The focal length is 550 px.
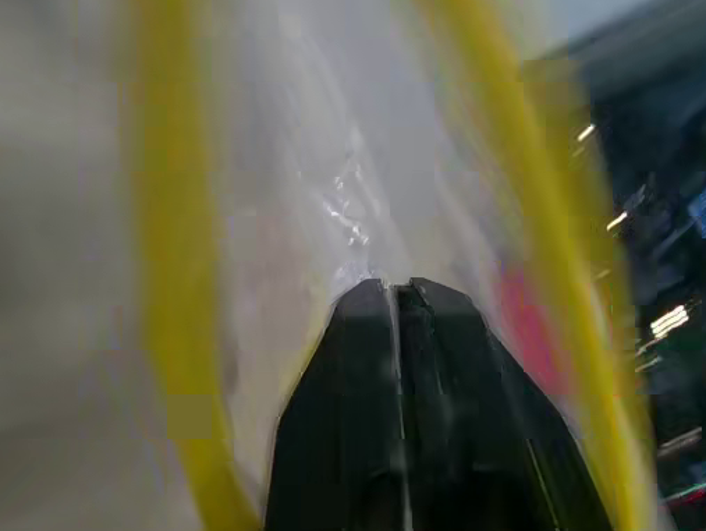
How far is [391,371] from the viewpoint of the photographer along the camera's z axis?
75 millimetres

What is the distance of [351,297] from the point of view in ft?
0.25

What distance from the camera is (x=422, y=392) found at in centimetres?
6.9

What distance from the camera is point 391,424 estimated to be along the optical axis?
66 millimetres

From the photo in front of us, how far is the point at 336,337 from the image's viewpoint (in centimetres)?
7.1

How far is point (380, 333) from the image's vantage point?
7.4 cm

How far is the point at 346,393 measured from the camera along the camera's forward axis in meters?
0.07

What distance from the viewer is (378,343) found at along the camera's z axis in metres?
0.07

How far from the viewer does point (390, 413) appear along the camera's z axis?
0.07 meters

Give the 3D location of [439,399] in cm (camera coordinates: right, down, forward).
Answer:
(1.0, 1.6, 6.7)
